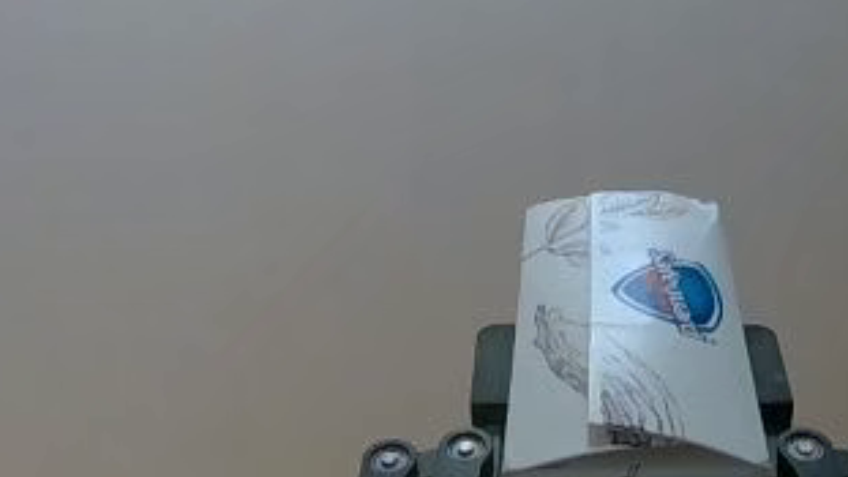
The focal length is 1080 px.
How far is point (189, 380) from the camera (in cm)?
49.8
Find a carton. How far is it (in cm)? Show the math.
Location: (633, 437)
Endpoints: (510, 395), (752, 385)
Size in the image = sqrt((752 - 510)^2 + (395 - 385)^2) = 242 px
Actual size ≈ 3.4 cm
Depth = focal length * actual size / size in the image = 1080 * 3.4 / 242 = 15.2 cm
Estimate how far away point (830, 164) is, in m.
0.444
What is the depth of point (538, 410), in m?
0.146
